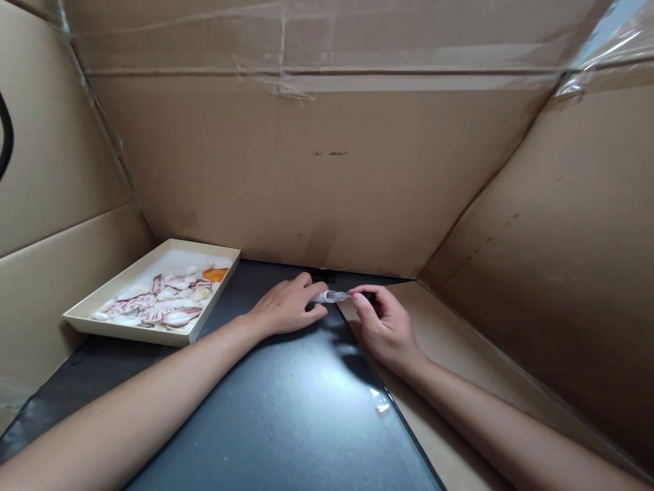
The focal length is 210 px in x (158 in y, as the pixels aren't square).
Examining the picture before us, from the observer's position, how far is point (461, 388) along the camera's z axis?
24.7cm

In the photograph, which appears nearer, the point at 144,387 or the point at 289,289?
the point at 144,387

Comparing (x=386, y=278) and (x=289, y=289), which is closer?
(x=289, y=289)

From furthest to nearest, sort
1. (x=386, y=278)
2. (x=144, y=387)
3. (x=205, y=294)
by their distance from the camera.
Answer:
(x=386, y=278)
(x=205, y=294)
(x=144, y=387)

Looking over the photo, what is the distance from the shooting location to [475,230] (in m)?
0.372

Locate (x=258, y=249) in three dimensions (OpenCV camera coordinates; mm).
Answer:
(-146, 12, 437)

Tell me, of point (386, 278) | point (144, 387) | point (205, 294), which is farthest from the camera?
point (386, 278)

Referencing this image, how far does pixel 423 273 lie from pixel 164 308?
0.471 metres

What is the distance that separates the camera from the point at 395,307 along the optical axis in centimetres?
28.5

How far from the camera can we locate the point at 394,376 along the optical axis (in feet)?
0.885

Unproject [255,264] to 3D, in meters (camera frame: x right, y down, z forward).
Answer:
(-0.166, 0.058, 0.474)

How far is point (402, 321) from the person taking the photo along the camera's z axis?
0.904 feet

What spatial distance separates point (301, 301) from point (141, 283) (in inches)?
11.41

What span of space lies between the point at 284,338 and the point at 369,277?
260 millimetres

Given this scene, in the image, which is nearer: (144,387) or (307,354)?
(144,387)

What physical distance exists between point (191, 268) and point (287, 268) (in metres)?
0.205

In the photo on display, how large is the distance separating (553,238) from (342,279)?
0.317 m

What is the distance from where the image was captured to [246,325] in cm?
26.9

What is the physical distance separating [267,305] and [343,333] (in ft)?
0.443

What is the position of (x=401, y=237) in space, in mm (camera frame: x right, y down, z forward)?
(126, -20, 415)

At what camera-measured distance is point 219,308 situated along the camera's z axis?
355 mm

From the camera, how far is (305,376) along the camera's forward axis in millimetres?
273

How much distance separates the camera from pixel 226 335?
24.9 centimetres
